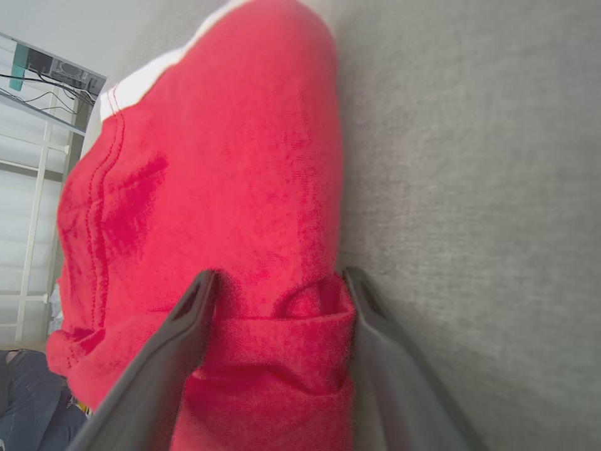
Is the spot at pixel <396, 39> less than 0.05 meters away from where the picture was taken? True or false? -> False
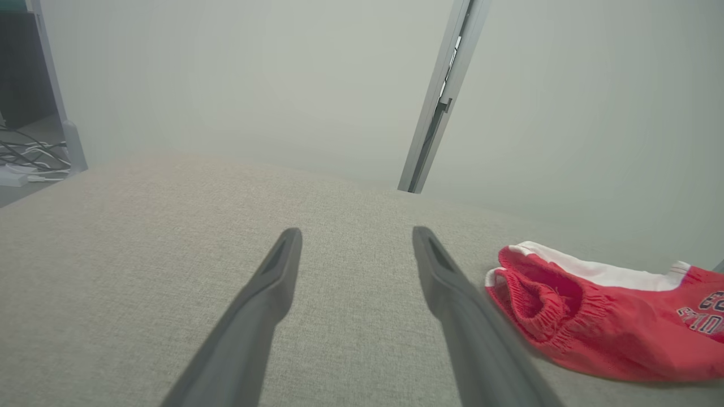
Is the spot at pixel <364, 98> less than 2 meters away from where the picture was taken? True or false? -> True
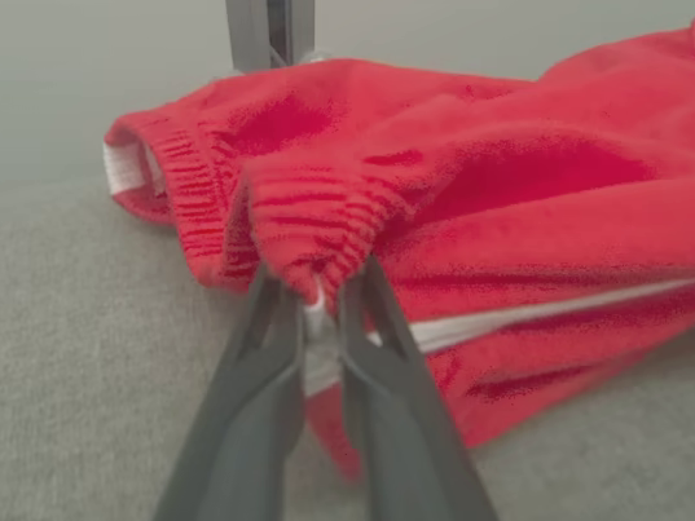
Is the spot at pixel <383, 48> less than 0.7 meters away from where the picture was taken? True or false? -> True
